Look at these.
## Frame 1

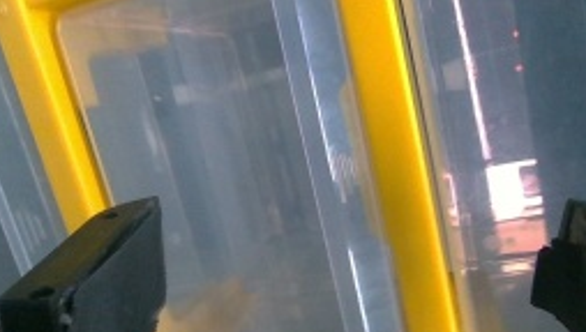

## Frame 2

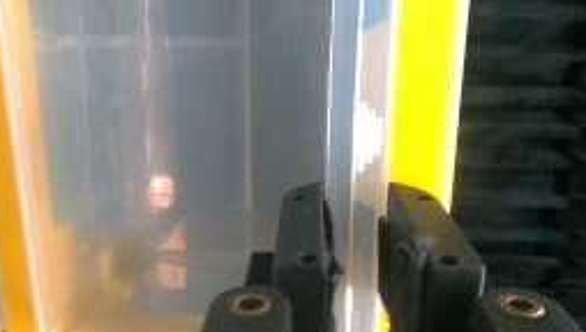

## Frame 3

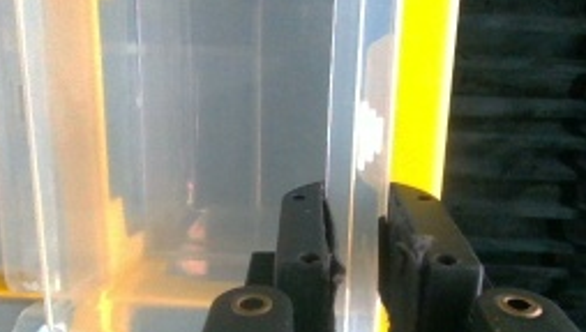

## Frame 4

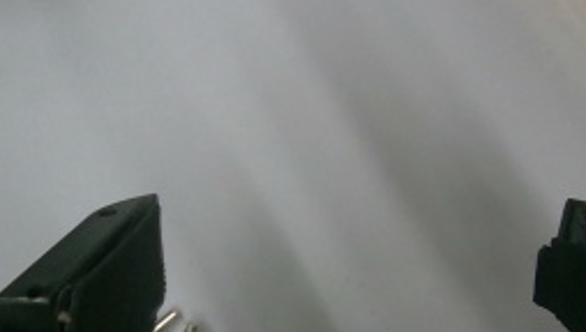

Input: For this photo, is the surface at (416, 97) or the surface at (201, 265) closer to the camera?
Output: The surface at (201, 265) is closer to the camera.
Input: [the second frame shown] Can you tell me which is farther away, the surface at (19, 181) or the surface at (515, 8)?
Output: Probably the surface at (515, 8).
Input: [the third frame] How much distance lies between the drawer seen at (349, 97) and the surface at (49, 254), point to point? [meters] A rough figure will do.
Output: About 0.11 m, straight-line.
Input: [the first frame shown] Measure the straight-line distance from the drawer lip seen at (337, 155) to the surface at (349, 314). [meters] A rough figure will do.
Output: 0.04 m
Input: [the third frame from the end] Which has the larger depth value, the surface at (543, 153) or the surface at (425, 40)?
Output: That would be the surface at (543, 153).
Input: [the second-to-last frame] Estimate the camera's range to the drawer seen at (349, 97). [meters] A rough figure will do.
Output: About 0.10 m from the camera.
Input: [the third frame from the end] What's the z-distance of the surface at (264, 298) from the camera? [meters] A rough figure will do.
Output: Maybe 0.07 m.
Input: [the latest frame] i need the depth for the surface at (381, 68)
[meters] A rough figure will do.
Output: Around 0.20 m.
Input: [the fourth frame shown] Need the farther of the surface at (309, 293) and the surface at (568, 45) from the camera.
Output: The surface at (568, 45).
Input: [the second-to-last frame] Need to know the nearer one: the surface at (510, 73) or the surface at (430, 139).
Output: the surface at (430, 139)
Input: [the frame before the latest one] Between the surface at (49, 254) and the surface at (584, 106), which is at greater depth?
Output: It would be the surface at (584, 106).
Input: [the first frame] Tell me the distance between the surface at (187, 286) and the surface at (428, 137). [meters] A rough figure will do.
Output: ~0.08 m
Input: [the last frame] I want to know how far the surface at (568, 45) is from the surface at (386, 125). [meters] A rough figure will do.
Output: It comes to 0.09 m.
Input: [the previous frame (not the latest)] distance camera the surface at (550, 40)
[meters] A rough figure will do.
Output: It's about 1.88 m away.
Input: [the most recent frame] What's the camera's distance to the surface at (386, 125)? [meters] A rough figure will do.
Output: The surface at (386, 125) sits about 0.19 m away.
